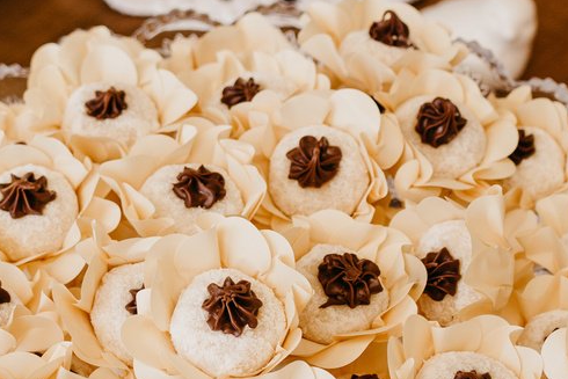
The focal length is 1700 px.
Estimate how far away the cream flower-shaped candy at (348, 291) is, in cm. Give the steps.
Endpoints: (338, 211), (338, 372)
Real span ~ 6.1 cm
Span in pixels = 372 - 211 = 161 px
Depth = focal length * real span / span in pixels = 1700 * 6.1 / 161 = 64.4 cm
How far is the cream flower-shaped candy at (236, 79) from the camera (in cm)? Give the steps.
Endpoints: (201, 111), (309, 57)
Real span ~ 5.5 cm
Span in pixels = sqrt((309 - 201)**2 + (111 - 57)**2) = 121 px
Depth = focal length * real span / span in pixels = 1700 * 5.5 / 121 = 77.3 cm
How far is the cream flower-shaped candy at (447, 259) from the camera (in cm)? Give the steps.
Endpoints: (442, 198), (442, 325)
Real span ~ 5.0 cm
Span in pixels = 325 - 198 = 127 px
Depth = focal length * real span / span in pixels = 1700 * 5.0 / 127 = 66.9 cm
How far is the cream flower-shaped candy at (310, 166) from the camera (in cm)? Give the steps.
Endpoints: (242, 139), (402, 139)
Real span ~ 6.6 cm
Span in pixels = 402 - 242 = 160 px
Depth = focal length * real span / span in pixels = 1700 * 6.6 / 160 = 70.1 cm
